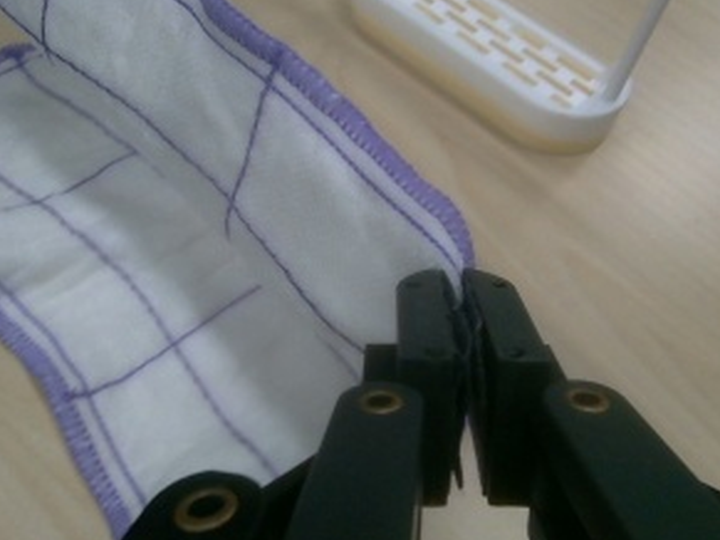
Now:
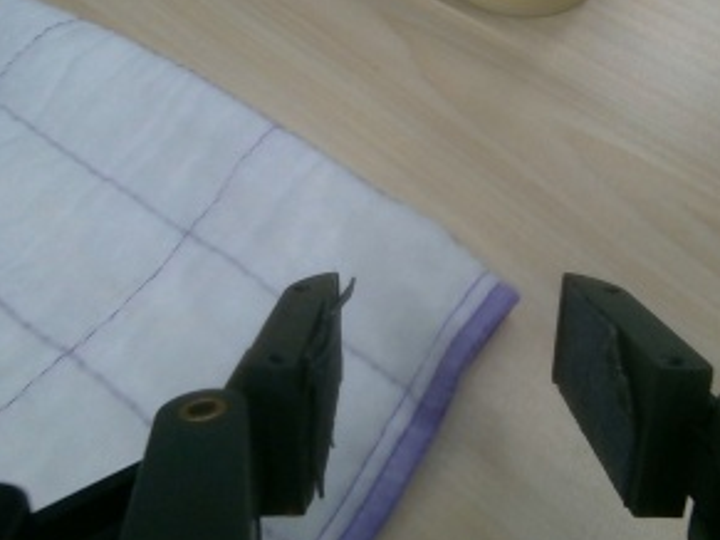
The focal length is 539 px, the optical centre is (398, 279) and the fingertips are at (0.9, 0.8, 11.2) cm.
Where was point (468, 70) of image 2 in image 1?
[497, 189]
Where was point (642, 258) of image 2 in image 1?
[606, 362]
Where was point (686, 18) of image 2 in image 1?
[671, 177]
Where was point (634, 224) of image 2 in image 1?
[605, 334]
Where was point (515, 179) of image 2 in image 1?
[520, 283]
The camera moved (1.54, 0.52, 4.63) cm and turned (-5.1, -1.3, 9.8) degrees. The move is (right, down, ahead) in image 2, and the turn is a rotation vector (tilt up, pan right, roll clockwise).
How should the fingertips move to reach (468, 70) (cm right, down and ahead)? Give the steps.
Match in image 1: (497, 189)
Lens distortion: small
Without the rotation = (497, 189) rotated by (5.1, 1.3, -9.8) degrees = (490, 121)
Disparity in y = 121 - 70 = 51 px
Pixels from centre = 121 - 279 = -158 px
Depth = (focal length · move down - pixels from centre · move ahead) / disparity = (539 · 0.52 - (-158) · 4.63) / 51 = (280.28 - (-731.54)) / 51 = 1011.82 / 51 = 19.8 cm
Right of the camera = (x - centre x) · depth / focal length = (468 - 398) · 19.8 / 539 = 2.6 cm
Down from the camera = (y - centre y) · depth / focal length = (70 - 279) · 19.8 / 539 = -7.7 cm
From the fingertips = (right, down, depth) - fingertips = (2.6, -7.7, 19.8) - (0.9, 0.8, 11.2) = (1.7, -8.5, 8.6) cm
Between the fingers? no
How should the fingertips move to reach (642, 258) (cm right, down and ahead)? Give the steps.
Match in image 1: (606, 362)
Lens distortion: small
Without the rotation = (606, 362) rotated by (5.1, 1.3, -9.8) degrees = (626, 277)
Disparity in y = 277 - 258 = 19 px
Pixels from centre = 277 - 279 = -2 px
Depth = (focal length · move down - pixels from centre · move ahead) / disparity = (539 · 0.52 - (-2) · 4.63) / 19 = (280.28 - (-9.26)) / 19 = 289.54 / 19 = 15.2 cm
Right of the camera = (x - centre x) · depth / focal length = (642 - 398) · 15.2 / 539 = 6.9 cm
Down from the camera = (y - centre y) · depth / focal length = (258 - 279) · 15.2 / 539 = -0.6 cm
From the fingertips = (right, down, depth) - fingertips = (6.9, -0.6, 15.2) - (0.9, 0.8, 11.2) = (6.0, -1.4, 4.0) cm
Between the fingers? no
